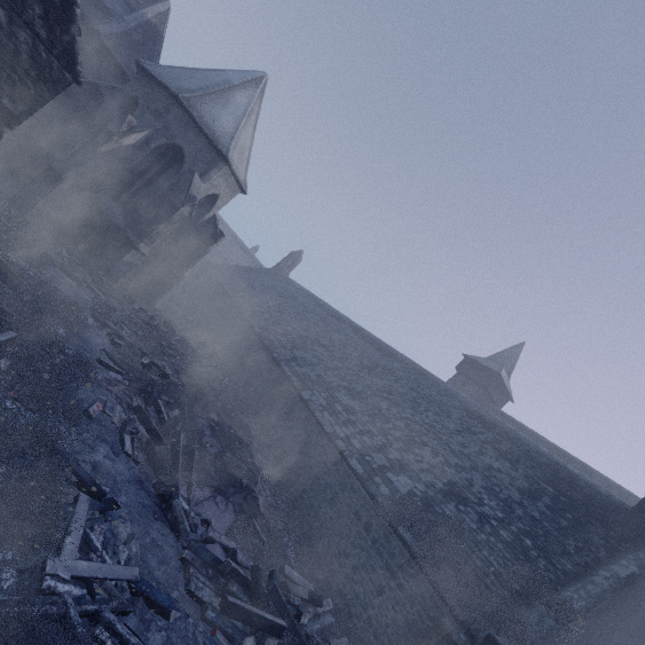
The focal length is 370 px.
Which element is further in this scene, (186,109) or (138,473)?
(186,109)

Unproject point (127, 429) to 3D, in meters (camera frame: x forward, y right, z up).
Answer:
(8.40, -4.51, -2.47)

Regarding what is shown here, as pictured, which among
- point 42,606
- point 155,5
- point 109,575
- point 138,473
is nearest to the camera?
point 42,606

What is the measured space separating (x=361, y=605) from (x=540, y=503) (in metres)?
7.09

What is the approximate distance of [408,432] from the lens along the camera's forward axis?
15.7 meters

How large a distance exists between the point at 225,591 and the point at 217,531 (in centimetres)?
158

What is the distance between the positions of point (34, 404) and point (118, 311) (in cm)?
825

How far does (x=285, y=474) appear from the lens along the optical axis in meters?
14.7

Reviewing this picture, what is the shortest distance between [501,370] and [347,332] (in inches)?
590

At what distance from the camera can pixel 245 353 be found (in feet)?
78.4

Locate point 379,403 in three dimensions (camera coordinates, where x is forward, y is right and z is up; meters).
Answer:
(17.74, 2.75, -3.93)

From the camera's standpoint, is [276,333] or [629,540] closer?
[629,540]

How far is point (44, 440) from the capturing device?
236 inches

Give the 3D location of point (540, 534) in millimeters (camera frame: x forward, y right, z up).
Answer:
(11371, 6666, -6504)

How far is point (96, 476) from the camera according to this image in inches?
263

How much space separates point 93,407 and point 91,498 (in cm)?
267

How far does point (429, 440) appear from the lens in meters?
15.4

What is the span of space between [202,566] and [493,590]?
7320mm

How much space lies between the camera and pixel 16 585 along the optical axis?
4.18 meters

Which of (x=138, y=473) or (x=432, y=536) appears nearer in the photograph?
(x=138, y=473)

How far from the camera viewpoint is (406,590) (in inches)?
381

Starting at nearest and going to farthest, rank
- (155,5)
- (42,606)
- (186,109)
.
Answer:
(42,606), (186,109), (155,5)

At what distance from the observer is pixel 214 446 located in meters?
11.1
